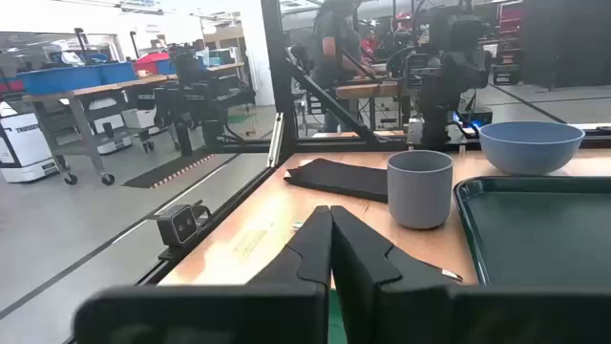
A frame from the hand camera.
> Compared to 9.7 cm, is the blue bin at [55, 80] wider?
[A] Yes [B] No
A
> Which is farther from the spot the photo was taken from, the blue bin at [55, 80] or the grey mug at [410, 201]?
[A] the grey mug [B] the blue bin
B
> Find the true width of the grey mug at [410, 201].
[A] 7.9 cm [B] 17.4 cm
A
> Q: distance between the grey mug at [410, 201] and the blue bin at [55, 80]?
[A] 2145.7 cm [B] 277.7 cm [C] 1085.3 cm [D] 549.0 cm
B
